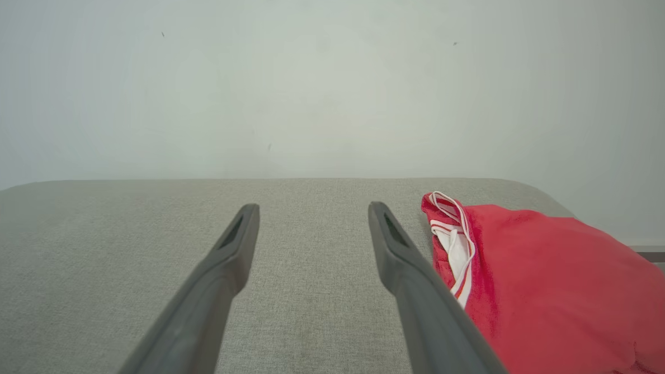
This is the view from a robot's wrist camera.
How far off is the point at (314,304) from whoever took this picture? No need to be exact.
24 cm
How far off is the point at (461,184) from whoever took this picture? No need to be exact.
47 cm
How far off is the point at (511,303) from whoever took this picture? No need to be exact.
21 cm
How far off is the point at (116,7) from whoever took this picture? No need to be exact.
53 cm
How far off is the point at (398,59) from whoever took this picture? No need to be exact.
55 cm
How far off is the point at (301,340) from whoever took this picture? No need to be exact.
21 cm
